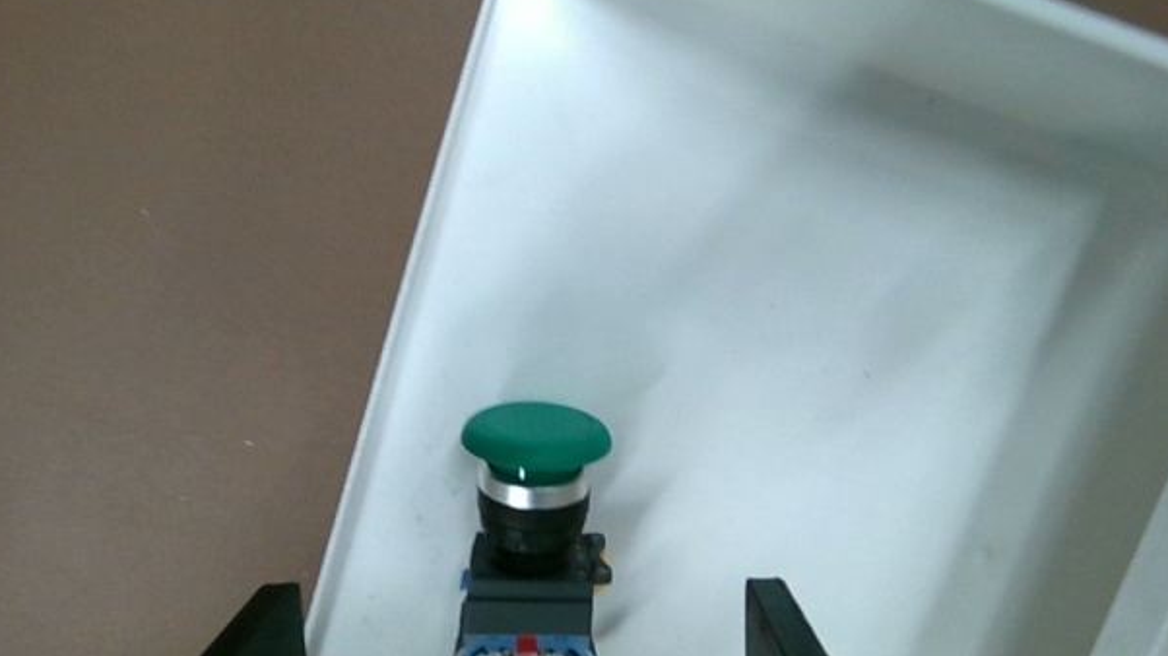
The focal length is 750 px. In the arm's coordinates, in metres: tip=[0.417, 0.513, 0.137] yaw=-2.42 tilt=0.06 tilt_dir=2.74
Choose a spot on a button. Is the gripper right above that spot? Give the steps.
Button: at (532, 519)
Spot straight below the gripper: (526, 542)
Error right in the image ≈ 0.002 m
Error up in the image ≈ 0.006 m
Image right, in the arm's axes = (cos(yaw), sin(yaw)) = (cos(-2.42), sin(-2.42)) = (-0.751, -0.661)
Image up, in the arm's axes = (-sin(yaw), cos(yaw)) = (0.661, -0.751)
Move = error right · image right + error up · image up = 0.002 · (-0.751, -0.661) + 0.006 · (0.661, -0.751) = (0.002, -0.006) m
New position = tip + move = (0.417, 0.513) + (0.002, -0.006) = (0.419, 0.507) m
Distance to move = √(0.002² + (-0.006)²) = 0.006 m
Lined up (within 0.02 m)? 0.006 < 0.02, so yes
